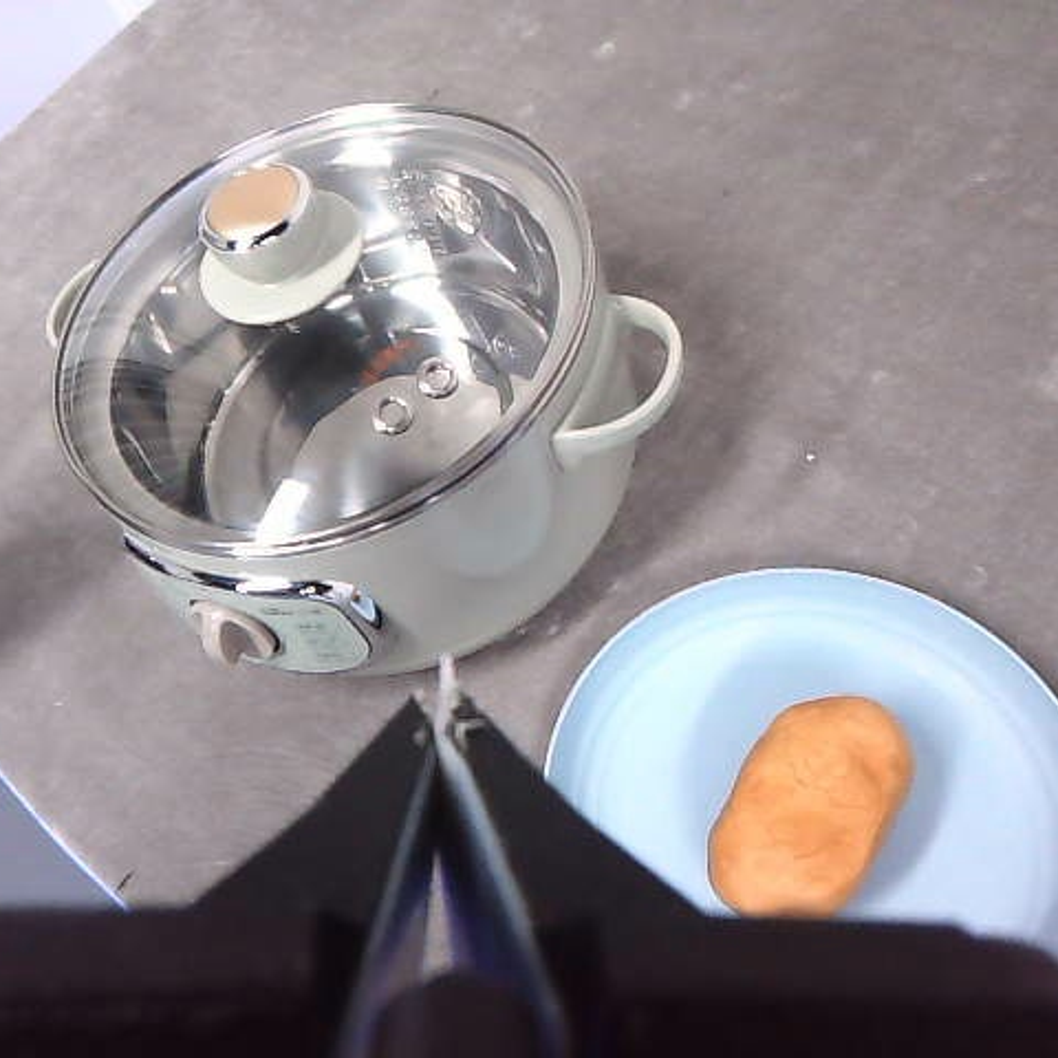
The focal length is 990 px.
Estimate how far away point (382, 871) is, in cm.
8.5
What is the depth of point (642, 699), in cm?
42.5
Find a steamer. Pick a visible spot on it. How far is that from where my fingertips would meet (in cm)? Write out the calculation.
Where the fingertips would meet: pixel (439, 717), depth ~ 13.4 cm
Steamer: pixel (360, 375), depth ~ 52.7 cm
Ahead = object depth - fingertip depth = 52.7 - 13.4 = 39.3 cm
Right of the fingertips ~ -4.3 cm
Down from the fingertips ~ -10.6 cm
Total distance = sqrt(ahead**2 + right**2 + down**2) = sqrt(39.3**2 + (-4.3)**2 + (-10.6)**2) = 40.9 cm
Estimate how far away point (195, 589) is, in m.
0.395
